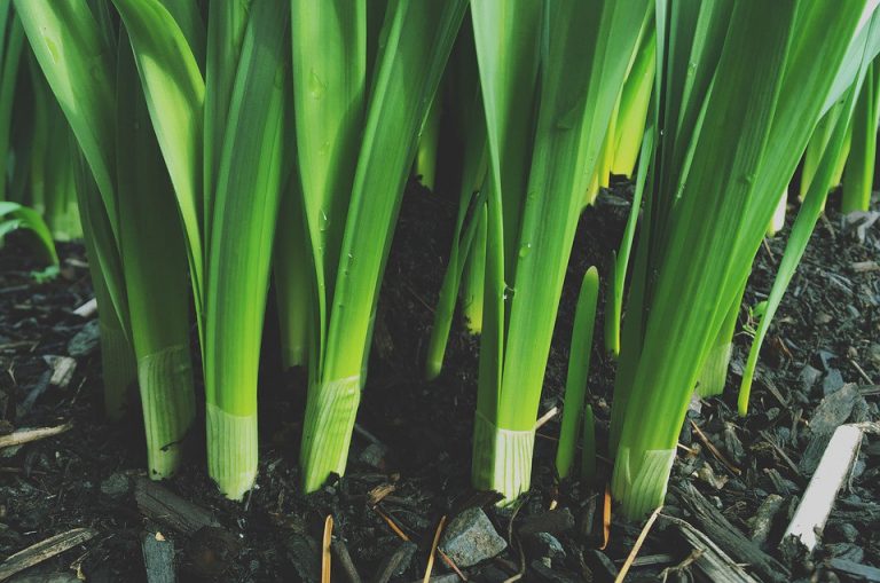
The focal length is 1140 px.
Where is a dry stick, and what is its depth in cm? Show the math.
Pixel: (605, 519)
Opposite edges: (603, 550), (607, 485)
Apparent span = sqrt((607 - 603)^2 + (550 - 485)^2) = 65 px
Actual span: about 2.2 cm
Distance = focal length * actual span / apparent span = 1140 * 2.2 / 65 = 38.6 cm
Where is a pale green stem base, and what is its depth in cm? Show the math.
Pixel: (166, 407)
Opposite edges: (164, 478), (170, 347)
Apparent span = sqrt((170 - 164)^2 + (478 - 347)^2) = 131 px
Actual span: about 4.6 cm
Distance = focal length * actual span / apparent span = 1140 * 4.6 / 131 = 40.0 cm
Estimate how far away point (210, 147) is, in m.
0.352
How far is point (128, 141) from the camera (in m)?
0.369
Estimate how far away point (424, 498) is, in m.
0.396
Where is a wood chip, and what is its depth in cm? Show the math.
Pixel: (171, 509)
Opposite edges: (134, 490), (219, 526)
Apparent span = sqrt((219 - 134)^2 + (526 - 490)^2) = 92 px
Actual span: about 3.1 cm
Distance = focal length * actual span / apparent span = 1140 * 3.1 / 92 = 38.4 cm
